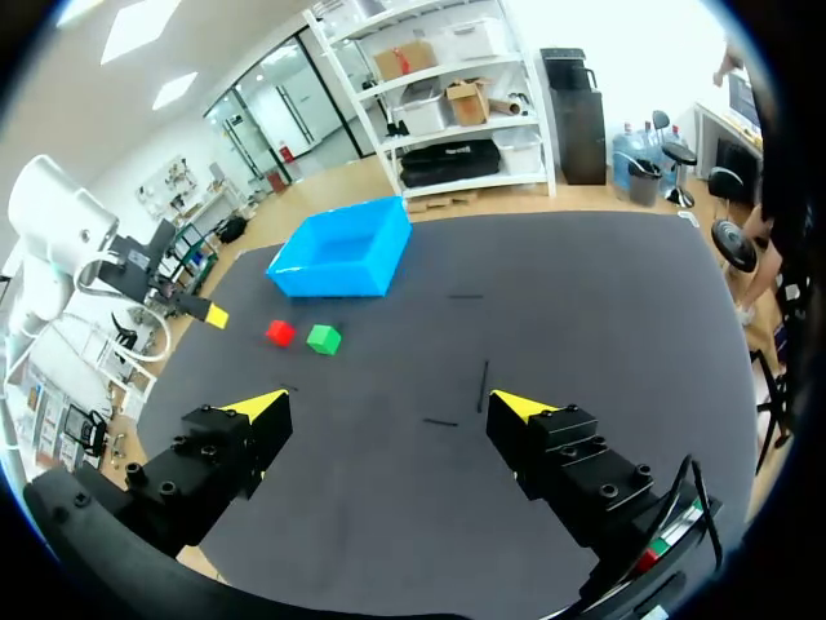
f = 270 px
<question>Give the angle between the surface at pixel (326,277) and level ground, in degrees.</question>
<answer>89</answer>
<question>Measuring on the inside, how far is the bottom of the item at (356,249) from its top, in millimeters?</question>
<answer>71</answer>
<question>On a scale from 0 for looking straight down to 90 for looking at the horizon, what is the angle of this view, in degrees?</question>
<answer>43</answer>
